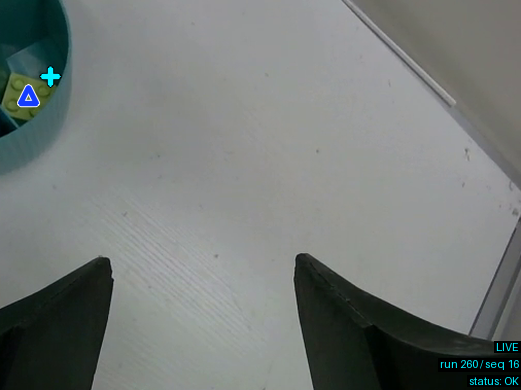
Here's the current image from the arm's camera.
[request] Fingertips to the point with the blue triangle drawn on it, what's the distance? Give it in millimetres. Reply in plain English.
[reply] roughly 211 millimeters
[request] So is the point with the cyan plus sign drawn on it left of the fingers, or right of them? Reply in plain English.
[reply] For the point with the cyan plus sign drawn on it, it's left.
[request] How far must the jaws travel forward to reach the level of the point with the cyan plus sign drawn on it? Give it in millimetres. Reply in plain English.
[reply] Around 203 millimeters to go.
